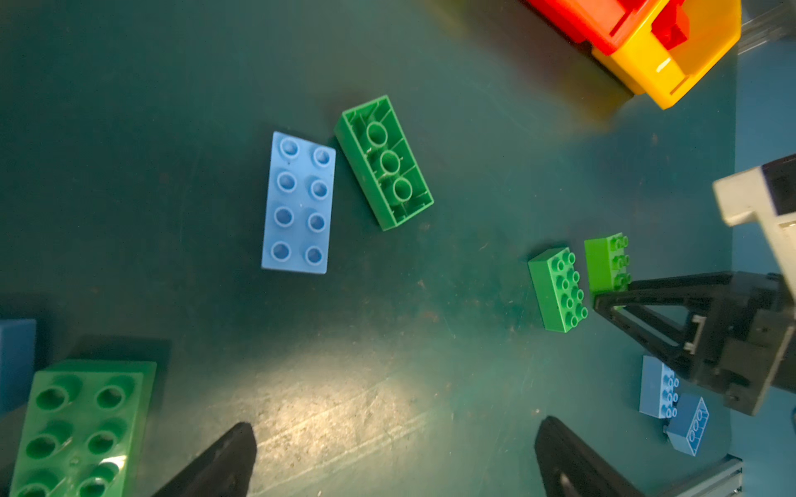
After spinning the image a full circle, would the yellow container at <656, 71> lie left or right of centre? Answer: right
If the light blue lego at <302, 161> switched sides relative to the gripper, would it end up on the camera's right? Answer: yes
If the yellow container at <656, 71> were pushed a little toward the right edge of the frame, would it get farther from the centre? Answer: yes
